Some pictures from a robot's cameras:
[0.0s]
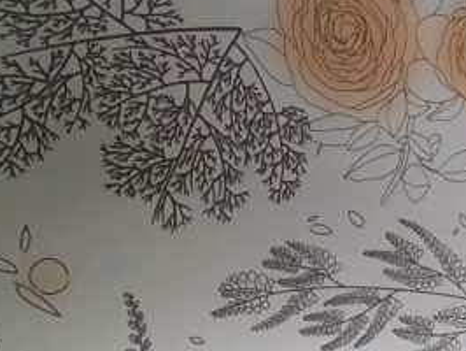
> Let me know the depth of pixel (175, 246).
I'd estimate 6.0 in.
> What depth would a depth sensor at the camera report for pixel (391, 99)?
About 6.9 in from the camera.
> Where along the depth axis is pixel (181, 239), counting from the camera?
The depth is 6.0 in.
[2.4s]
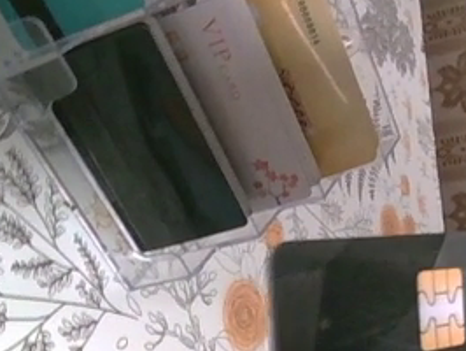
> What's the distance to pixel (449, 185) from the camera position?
That's 28.2 in.
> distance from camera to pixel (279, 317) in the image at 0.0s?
Roughly 6.3 in from the viewpoint.
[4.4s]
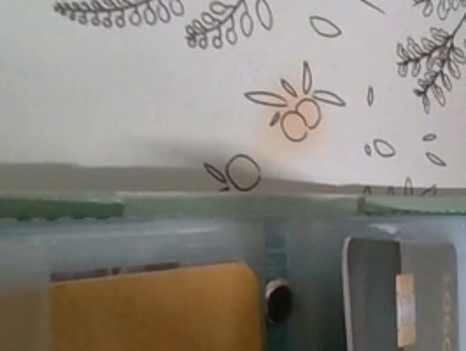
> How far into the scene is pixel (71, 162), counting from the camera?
The camera is 3.7 in from pixel (71, 162).
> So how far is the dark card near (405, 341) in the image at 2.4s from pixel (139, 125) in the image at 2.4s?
roughly 7.6 in
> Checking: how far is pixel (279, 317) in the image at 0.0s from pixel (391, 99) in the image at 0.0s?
Looks like 2.5 in.
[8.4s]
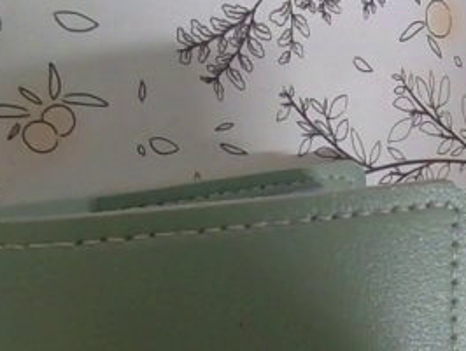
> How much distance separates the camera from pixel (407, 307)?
4.0 in from the camera.
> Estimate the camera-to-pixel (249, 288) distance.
Around 3.8 in.
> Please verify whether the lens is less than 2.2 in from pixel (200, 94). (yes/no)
No
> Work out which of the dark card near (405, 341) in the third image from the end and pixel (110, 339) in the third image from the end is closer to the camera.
That would be the dark card near (405, 341) in the third image from the end.
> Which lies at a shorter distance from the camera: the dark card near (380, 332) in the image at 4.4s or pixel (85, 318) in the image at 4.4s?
The closer one is pixel (85, 318) in the image at 4.4s.
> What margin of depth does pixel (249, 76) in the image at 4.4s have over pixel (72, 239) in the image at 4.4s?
1.2 in farther.
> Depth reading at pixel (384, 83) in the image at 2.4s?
It's 22.6 in away.
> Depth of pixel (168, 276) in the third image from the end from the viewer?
12.6 in or so.
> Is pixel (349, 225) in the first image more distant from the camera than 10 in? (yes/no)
No
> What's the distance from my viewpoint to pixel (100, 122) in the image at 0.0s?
Pixel (100, 122) in the image at 0.0s sits about 5.9 in away.
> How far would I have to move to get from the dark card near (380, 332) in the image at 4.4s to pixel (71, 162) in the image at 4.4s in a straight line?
My estimate is 2.0 in.
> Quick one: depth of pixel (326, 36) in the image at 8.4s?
About 5.6 in from the camera.
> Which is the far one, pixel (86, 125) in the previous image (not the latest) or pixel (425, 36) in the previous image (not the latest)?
Pixel (425, 36) in the previous image (not the latest) is further.
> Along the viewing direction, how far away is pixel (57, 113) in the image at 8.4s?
4.5 in or so.
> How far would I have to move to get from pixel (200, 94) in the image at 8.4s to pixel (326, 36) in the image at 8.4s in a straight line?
Straight line: 1.3 in.
